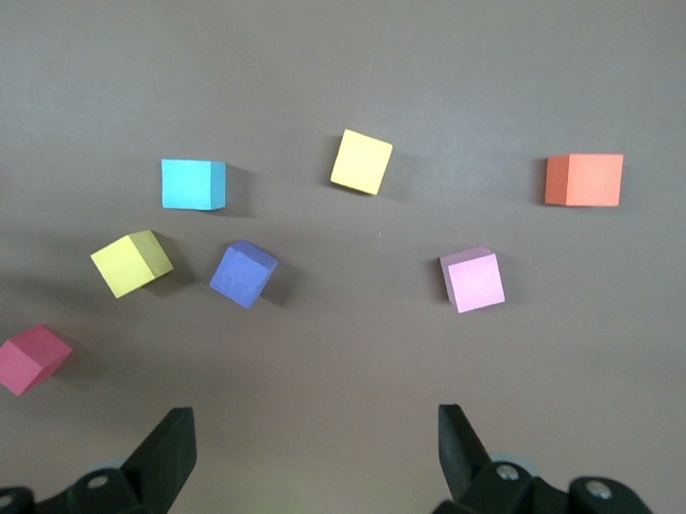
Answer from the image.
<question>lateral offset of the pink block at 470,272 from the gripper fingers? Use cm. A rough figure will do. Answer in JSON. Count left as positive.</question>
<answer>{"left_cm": -17}</answer>
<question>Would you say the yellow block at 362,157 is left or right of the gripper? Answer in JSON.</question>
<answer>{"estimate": "right"}</answer>
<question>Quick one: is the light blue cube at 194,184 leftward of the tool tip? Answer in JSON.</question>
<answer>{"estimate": true}</answer>
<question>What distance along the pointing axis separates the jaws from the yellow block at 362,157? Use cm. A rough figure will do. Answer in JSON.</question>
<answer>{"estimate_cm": 34}</answer>
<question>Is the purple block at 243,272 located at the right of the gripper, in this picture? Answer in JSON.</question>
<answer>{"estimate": false}</answer>
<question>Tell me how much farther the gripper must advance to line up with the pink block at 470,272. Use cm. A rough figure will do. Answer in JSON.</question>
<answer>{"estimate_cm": 35}</answer>
